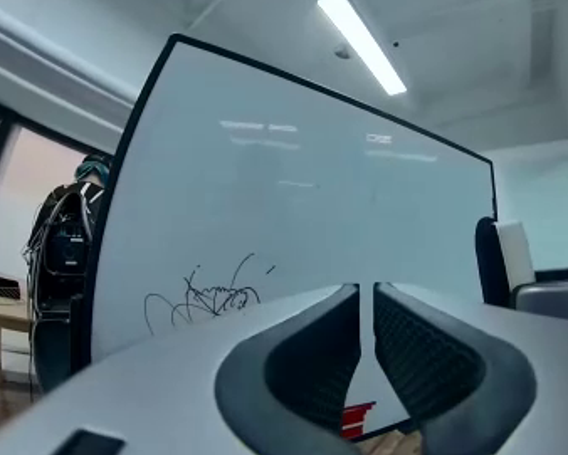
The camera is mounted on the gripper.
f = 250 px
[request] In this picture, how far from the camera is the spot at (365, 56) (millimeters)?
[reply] Around 1657 millimeters
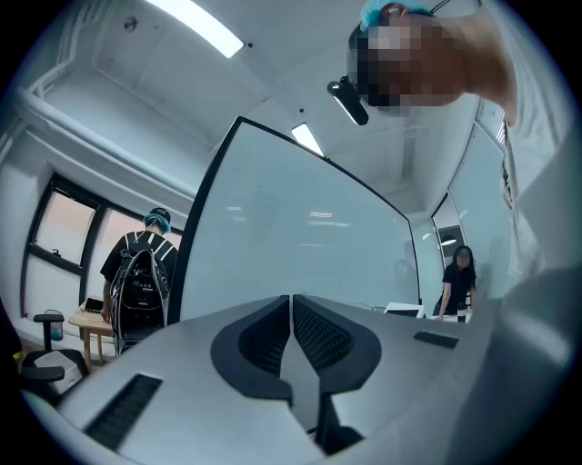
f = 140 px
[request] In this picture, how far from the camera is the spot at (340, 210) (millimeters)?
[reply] Around 429 millimeters
